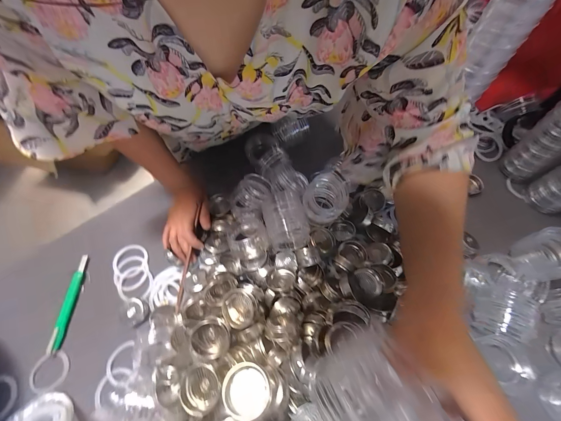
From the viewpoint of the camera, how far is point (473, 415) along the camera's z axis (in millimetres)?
144

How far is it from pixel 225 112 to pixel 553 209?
0.564m

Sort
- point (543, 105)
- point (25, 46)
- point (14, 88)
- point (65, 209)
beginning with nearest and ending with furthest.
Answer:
1. point (25, 46)
2. point (14, 88)
3. point (543, 105)
4. point (65, 209)

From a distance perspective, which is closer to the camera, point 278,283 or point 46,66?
point 46,66

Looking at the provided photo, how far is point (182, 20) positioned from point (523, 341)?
0.523m

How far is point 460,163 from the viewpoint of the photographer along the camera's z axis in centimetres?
25.8

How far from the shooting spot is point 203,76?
0.861ft

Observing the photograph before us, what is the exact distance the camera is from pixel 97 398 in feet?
1.180

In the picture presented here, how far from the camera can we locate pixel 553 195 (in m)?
0.425

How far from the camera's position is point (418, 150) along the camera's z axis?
0.886 ft

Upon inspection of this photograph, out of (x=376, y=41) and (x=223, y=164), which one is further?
(x=223, y=164)

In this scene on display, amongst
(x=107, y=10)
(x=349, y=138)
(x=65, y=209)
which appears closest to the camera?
(x=107, y=10)

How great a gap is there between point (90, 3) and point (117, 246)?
0.397 metres

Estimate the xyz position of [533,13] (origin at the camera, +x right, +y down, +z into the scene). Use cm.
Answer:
(32.3, -25.1, 32.2)

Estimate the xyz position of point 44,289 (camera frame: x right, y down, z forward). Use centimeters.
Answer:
(-42.0, 14.1, 44.8)

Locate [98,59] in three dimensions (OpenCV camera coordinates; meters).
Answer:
(-0.160, -0.132, 0.221)

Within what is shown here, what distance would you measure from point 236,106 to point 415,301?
0.285 meters

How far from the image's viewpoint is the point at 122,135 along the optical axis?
1.130ft

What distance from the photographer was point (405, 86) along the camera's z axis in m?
0.231

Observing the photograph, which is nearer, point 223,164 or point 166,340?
point 166,340

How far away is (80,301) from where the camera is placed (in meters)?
0.424

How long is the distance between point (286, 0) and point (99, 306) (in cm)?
51.7

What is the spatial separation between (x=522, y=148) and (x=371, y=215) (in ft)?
1.029
